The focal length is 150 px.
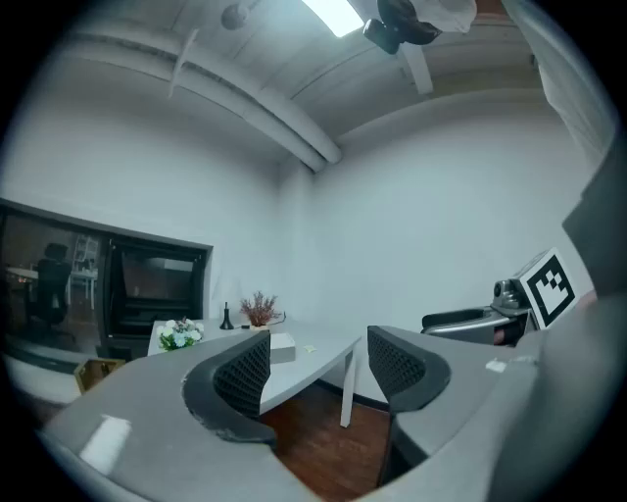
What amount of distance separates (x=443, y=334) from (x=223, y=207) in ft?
4.954

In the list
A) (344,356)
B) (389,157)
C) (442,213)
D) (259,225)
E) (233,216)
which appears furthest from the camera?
(259,225)

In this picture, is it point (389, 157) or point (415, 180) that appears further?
point (389, 157)

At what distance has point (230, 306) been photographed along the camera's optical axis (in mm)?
1117

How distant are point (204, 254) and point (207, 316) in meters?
0.560

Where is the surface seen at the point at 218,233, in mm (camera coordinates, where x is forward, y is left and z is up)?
(1133, 817, 156)

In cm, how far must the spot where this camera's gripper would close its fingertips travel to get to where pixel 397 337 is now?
5.4

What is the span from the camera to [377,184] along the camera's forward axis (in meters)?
1.107

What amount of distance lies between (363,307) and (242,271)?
1078mm

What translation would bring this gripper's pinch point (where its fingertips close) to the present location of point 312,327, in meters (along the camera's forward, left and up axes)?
(0.870, 0.025, -0.486)

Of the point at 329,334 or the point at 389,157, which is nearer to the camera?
the point at 329,334

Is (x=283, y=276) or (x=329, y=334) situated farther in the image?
(x=283, y=276)

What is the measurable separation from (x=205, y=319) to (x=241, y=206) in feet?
3.542

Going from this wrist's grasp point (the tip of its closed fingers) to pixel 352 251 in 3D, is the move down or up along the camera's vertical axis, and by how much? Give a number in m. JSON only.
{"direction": "up", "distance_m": 0.058}

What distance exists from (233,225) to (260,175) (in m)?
0.687

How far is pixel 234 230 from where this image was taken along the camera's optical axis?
48.93 inches

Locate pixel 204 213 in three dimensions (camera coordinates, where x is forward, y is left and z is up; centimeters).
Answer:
(104.8, 92.0, 32.5)

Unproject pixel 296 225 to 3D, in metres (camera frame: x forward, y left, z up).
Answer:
(1.345, 0.167, 0.250)

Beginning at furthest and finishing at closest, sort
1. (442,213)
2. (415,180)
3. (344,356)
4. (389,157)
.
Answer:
(389,157) → (415,180) → (442,213) → (344,356)

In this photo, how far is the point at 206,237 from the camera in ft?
3.438

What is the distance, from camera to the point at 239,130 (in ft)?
3.853

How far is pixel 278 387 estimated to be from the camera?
0.350 metres

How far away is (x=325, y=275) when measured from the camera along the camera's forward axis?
4.295 feet

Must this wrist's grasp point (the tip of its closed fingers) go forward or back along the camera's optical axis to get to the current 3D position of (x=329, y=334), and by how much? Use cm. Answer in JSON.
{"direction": "forward", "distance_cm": 73.6}

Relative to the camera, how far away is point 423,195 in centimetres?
87.4

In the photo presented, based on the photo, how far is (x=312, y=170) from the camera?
159.2 cm

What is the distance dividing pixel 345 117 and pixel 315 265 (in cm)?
151.4
